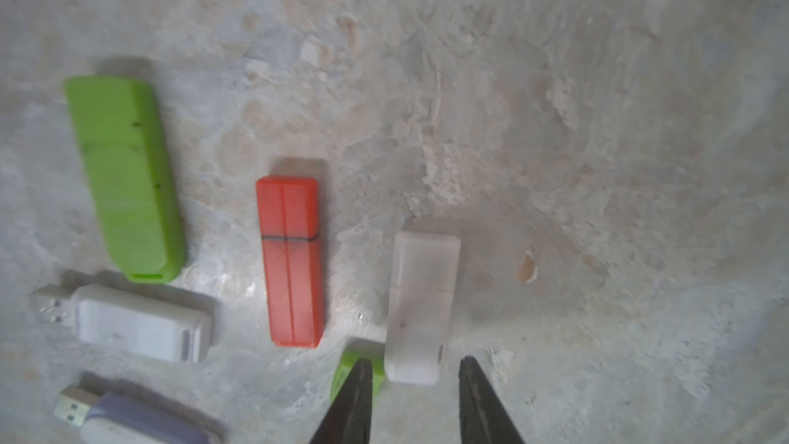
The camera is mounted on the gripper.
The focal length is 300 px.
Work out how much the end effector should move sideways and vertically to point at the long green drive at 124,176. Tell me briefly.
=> Just 3.4in to the left and 2.1in up.
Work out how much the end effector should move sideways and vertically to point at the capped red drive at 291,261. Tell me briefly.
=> Just 1.6in to the left and 1.1in up.
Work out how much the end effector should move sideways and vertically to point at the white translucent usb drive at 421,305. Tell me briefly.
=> Just 0.0in to the right and 0.5in up.
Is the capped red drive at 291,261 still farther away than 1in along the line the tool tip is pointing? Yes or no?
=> No
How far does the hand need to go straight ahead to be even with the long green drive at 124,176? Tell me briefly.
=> 0.7in more.
